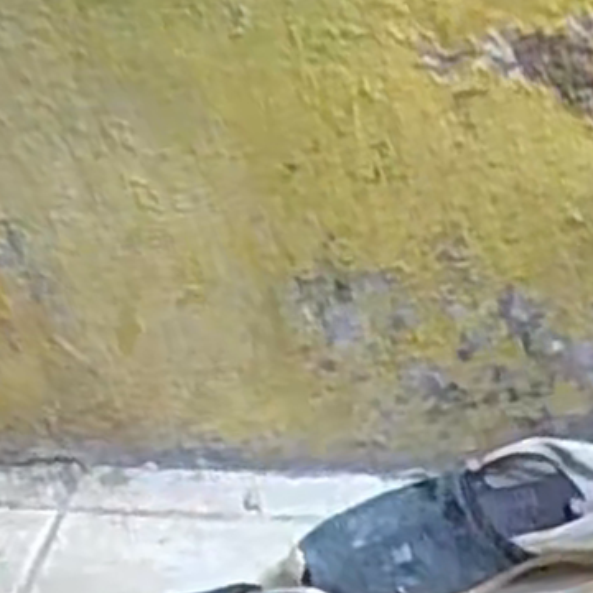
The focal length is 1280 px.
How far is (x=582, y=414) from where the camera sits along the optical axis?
85.9 cm

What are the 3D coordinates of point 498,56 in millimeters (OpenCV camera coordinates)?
(116, -137, 730)

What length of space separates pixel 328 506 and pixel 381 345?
132mm

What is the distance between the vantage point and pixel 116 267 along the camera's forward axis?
0.86 metres

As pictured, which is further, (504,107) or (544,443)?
(544,443)

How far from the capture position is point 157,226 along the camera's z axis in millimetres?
837

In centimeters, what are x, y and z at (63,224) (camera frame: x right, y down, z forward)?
(-15.1, -4.6, 84.7)

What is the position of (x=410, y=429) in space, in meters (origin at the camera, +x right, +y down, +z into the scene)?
(0.081, 0.093, 0.894)

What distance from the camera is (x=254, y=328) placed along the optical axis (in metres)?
0.87

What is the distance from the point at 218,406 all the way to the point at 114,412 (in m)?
0.08

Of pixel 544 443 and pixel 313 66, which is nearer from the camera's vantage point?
pixel 313 66

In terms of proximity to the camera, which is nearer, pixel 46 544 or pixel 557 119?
pixel 557 119

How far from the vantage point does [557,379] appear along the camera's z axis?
33.44 inches

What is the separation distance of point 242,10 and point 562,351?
0.30 metres

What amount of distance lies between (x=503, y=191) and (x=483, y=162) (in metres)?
0.02

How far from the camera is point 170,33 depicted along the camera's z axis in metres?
0.76

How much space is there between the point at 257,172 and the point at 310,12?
0.377 ft

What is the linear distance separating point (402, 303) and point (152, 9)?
0.24 metres

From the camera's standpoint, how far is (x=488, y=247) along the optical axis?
2.643ft

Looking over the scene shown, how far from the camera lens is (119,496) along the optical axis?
3.086 feet

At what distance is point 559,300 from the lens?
0.82 metres
